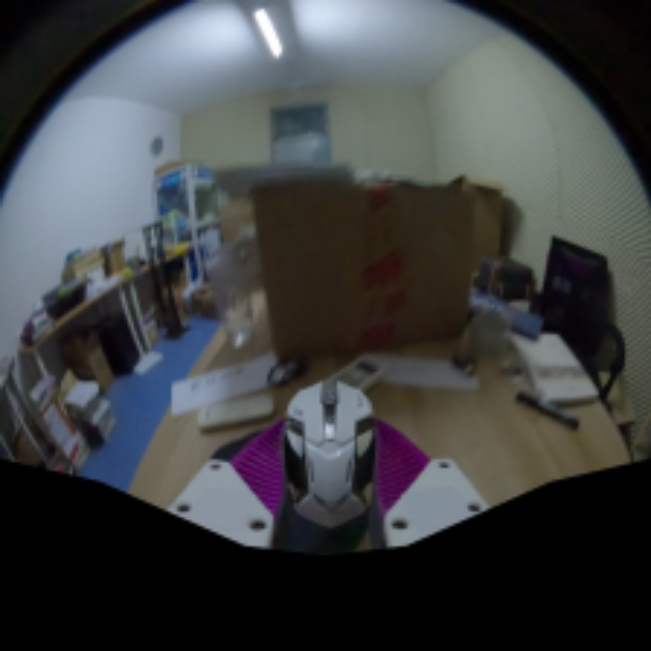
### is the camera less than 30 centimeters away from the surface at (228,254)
No.

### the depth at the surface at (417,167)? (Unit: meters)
3.059 meters.

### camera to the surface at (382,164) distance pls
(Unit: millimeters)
3094 millimeters.

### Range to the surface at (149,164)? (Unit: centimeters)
223.0 centimeters.

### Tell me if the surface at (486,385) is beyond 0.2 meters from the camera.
Yes.

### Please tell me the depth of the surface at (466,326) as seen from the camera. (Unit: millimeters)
533 millimeters.

